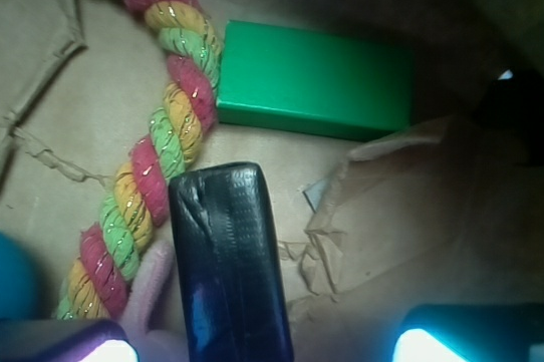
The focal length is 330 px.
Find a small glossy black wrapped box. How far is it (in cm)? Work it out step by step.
Pixel: (232, 269)
Edges: (180, 278), (279, 265)
Span in the image = √((279 - 180)² + (278 - 265)²) = 100 px
Physical span ≈ 2.1 cm
Depth = focal length · physical span / span in the image = 330 · 2.1 / 100 = 6.9 cm
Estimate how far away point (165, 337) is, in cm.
8.8
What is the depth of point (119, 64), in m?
0.107
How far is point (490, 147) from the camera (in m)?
0.117
